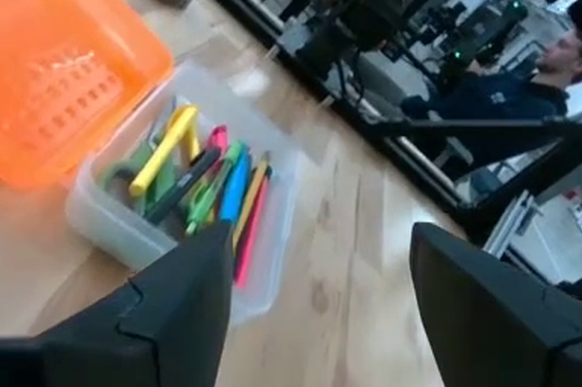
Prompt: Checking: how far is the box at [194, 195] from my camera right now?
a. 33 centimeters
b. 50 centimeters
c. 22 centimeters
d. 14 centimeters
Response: a

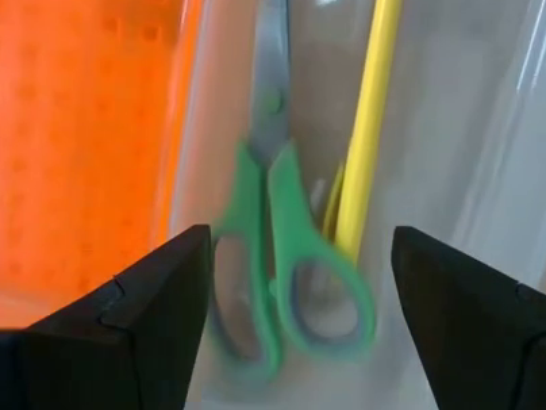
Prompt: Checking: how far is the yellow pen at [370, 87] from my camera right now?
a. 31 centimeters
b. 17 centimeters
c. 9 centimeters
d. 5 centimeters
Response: b

